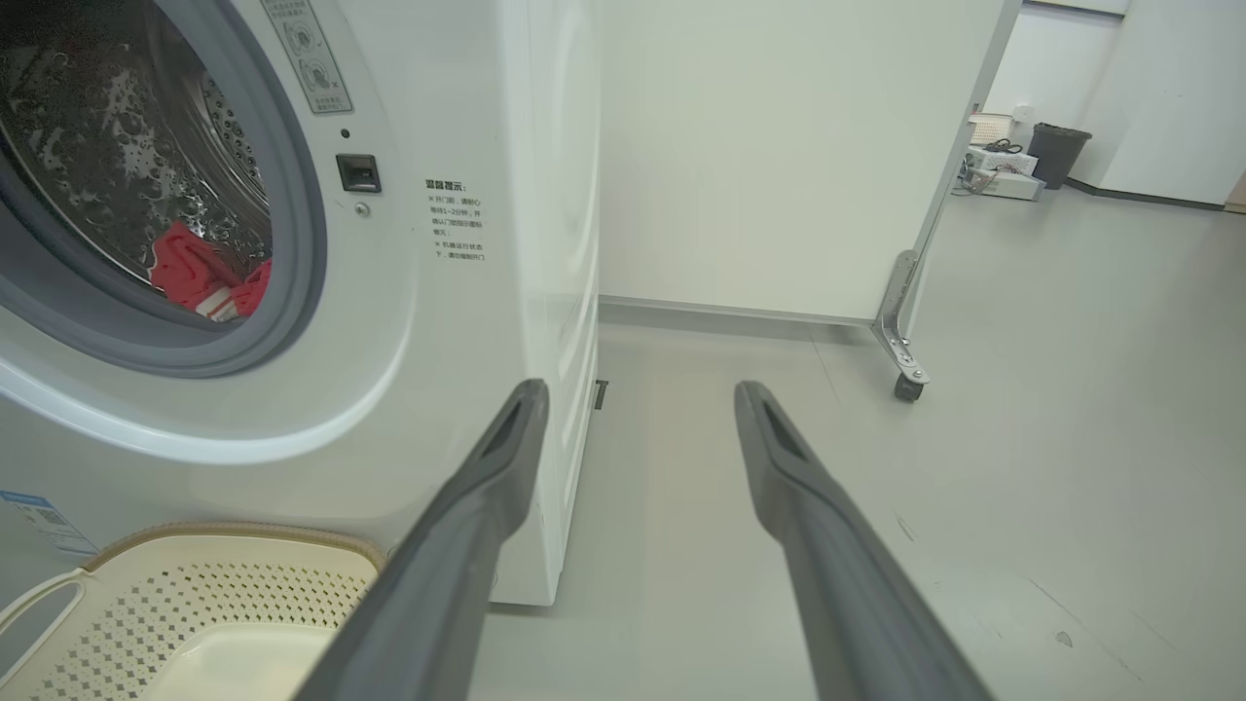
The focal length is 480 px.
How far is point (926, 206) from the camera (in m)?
0.79
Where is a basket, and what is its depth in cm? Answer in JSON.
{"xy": [205, 614], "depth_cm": 43.8}
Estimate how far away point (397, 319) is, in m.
0.30
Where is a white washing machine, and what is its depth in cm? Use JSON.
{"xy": [356, 134], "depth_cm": 24.5}
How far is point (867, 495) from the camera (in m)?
0.65
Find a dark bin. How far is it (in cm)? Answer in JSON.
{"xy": [1057, 142], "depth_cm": 220.5}
